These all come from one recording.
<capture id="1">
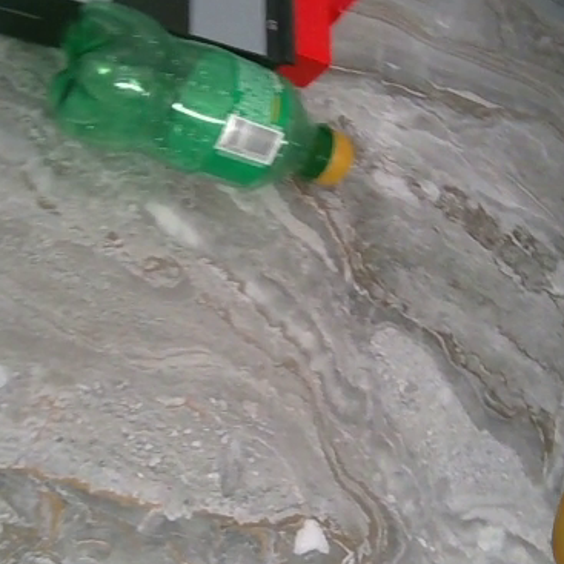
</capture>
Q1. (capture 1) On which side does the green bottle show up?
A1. left

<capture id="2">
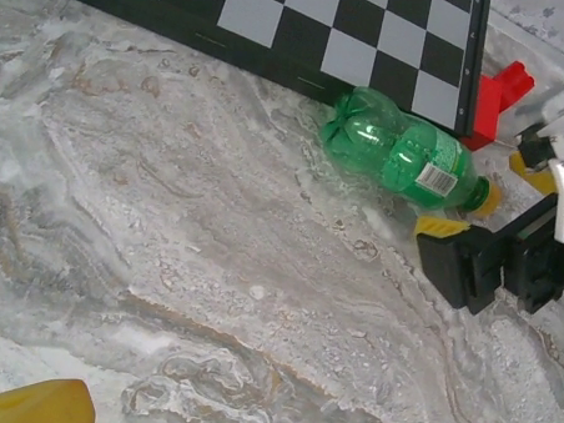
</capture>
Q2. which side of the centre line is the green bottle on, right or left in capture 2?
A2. right

